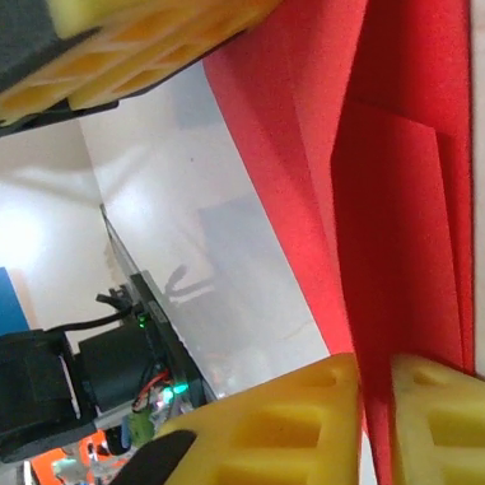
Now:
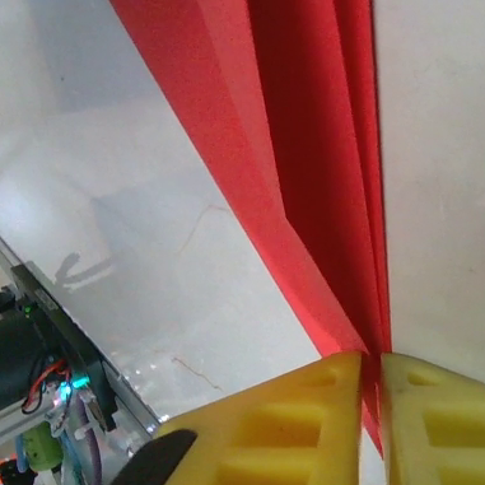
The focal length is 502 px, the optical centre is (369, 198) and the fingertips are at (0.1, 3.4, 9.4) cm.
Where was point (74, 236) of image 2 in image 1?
[182, 248]
